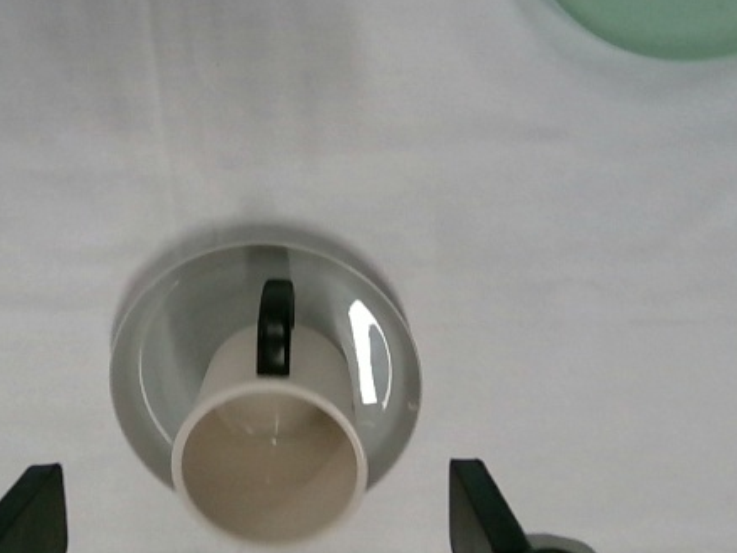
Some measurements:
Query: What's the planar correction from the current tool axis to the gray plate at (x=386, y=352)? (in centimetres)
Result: Right by 6.3 cm; down by 3.4 cm
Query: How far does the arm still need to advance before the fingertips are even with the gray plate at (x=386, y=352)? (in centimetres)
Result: Roughly 21.4 cm
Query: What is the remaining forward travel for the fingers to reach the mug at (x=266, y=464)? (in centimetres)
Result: Roughly 20.1 cm
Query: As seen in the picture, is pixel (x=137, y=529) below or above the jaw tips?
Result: Below
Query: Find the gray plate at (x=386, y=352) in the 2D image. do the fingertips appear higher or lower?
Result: Lower
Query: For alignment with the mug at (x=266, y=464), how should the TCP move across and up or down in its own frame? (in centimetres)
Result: Left by 0.7 cm; down by 9.7 cm
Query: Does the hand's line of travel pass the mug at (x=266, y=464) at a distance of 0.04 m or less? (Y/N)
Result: N
